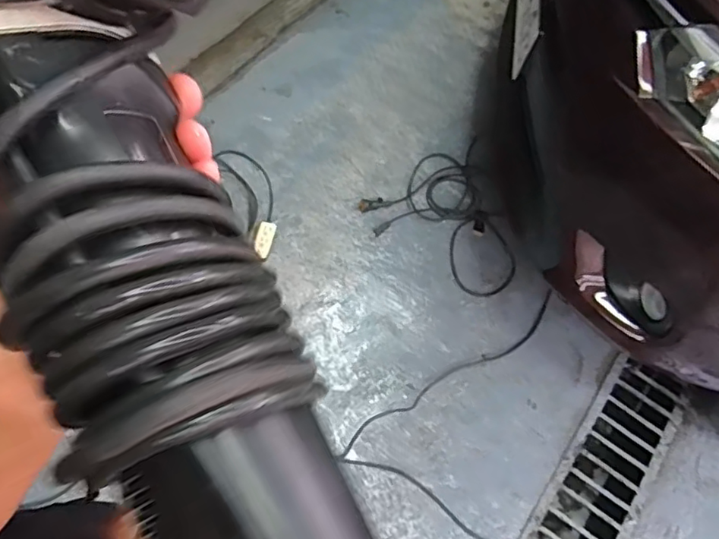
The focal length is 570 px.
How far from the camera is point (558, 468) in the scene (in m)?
1.357

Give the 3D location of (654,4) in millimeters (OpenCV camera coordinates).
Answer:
(642, -576, 1280)

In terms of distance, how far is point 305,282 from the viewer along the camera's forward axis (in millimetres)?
1481

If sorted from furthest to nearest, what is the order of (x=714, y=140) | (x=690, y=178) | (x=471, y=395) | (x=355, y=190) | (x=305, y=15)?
1. (x=305, y=15)
2. (x=355, y=190)
3. (x=471, y=395)
4. (x=690, y=178)
5. (x=714, y=140)

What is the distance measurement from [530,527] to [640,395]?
0.473 m

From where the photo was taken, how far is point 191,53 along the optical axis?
158.1 cm

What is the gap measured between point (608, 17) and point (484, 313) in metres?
0.771

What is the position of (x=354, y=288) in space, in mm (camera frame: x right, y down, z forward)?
(-15, 51, 1493)

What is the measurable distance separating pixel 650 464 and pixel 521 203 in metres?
0.714

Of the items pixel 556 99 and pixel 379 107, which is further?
pixel 379 107

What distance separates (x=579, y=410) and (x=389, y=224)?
670 millimetres

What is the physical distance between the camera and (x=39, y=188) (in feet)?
0.502

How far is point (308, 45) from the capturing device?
178.6 centimetres

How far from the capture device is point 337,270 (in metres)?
1.496

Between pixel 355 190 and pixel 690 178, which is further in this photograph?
pixel 355 190

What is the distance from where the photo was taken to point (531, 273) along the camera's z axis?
1587 mm

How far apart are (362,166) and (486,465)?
2.836 feet

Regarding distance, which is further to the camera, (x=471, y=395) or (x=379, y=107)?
(x=379, y=107)

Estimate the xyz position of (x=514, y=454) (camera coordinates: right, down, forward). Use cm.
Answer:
(36.1, 43.3, 134.9)

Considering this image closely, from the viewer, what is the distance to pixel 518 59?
1377 millimetres

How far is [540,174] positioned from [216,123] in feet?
2.946

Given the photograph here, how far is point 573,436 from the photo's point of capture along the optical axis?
1.399 metres

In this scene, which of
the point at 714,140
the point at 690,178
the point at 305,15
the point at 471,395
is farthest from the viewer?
the point at 305,15
